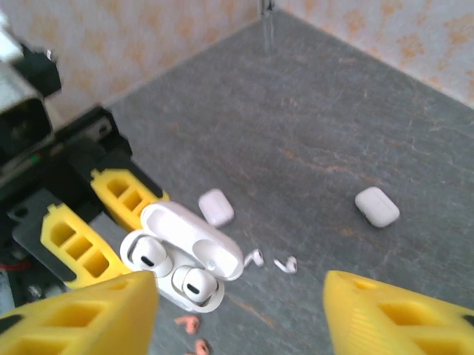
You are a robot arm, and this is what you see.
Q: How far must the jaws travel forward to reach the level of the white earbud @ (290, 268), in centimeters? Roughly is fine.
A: 23 centimeters ahead.
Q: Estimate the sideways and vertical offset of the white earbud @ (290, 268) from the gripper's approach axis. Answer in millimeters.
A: You'd move 69 millimeters right and 216 millimeters down.
